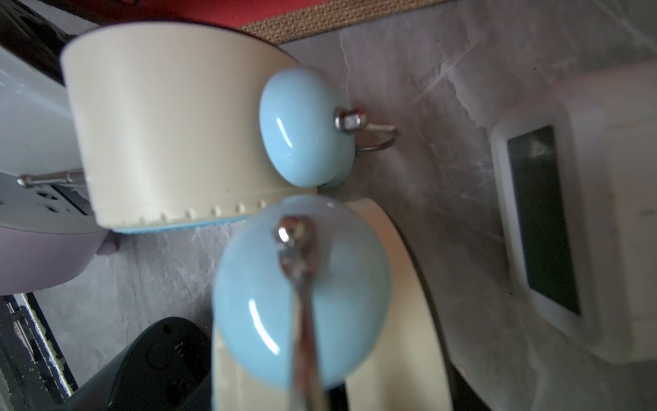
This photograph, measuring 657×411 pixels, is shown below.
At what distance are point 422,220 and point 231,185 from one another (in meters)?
0.102

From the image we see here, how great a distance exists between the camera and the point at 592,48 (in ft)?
0.362

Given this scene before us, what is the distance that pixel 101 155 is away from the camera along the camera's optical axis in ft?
0.215

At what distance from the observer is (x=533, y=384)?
4.83 inches

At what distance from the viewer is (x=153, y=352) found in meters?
0.116

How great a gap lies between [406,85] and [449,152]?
41mm

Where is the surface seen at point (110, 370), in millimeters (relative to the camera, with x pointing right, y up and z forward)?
(-98, -70, 104)

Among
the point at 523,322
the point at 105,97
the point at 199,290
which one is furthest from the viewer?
the point at 199,290

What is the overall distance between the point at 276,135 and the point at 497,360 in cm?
15.7

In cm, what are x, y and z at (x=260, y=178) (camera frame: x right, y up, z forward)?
(-2.0, 0.8, 7.0)

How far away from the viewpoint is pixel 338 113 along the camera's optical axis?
0.064 m

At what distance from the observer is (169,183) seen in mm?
63

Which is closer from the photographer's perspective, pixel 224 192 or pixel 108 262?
pixel 224 192

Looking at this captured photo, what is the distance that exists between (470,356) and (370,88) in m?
0.150

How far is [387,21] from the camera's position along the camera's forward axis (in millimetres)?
126

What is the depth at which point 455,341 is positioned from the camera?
129mm

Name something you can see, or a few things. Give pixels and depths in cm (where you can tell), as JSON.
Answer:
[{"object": "wire handle", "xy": [301, 356]}, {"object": "white digital clock", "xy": [554, 214], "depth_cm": 8.2}]

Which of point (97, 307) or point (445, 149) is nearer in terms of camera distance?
point (445, 149)
